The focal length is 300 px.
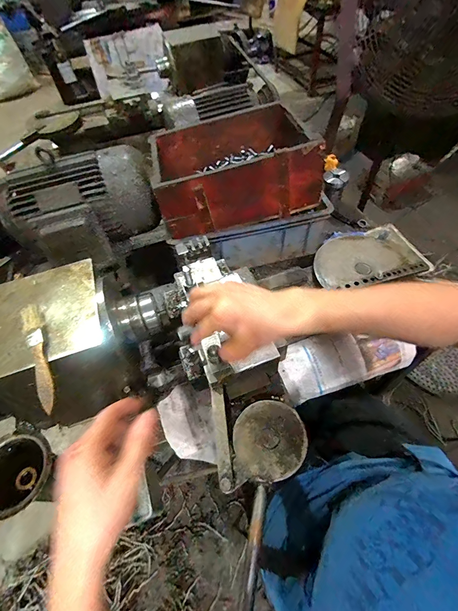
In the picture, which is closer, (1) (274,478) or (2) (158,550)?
(1) (274,478)

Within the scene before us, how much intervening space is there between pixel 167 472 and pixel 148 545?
22.8 centimetres

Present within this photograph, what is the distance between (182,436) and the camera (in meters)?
0.59

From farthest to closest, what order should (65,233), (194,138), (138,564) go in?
(138,564) → (194,138) → (65,233)

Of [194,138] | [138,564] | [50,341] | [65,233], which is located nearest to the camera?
[50,341]

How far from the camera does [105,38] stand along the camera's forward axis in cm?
211.7

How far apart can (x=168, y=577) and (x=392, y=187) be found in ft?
7.87

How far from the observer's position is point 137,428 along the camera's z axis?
0.883 feet

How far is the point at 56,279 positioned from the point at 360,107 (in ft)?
8.67

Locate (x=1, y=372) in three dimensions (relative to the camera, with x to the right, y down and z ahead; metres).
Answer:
(-0.268, 0.080, 0.354)

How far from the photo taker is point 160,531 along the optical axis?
3.548ft

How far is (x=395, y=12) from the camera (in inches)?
73.45

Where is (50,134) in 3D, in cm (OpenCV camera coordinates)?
(-65.9, -63.4, 110.6)

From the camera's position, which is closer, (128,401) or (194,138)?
(128,401)

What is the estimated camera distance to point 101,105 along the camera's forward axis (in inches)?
46.35

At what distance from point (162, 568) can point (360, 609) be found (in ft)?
3.60

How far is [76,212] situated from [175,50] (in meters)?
0.86

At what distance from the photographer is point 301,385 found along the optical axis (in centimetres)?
60.9

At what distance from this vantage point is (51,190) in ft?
1.98

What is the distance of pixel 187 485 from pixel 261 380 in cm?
90.7

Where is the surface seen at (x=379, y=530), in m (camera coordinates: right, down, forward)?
(0.149, 0.222, 0.296)

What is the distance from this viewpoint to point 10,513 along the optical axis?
1.609 ft
